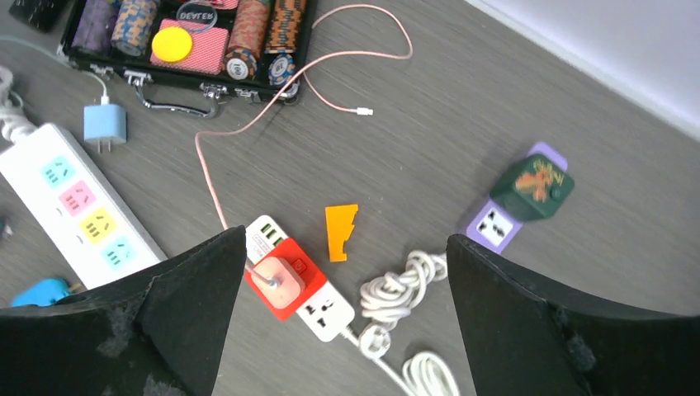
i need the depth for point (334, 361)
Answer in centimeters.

Around 41.8 centimeters

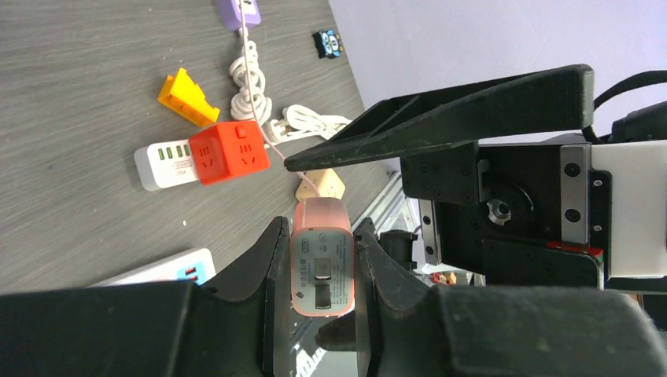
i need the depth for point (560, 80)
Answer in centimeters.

Around 12.2 centimeters

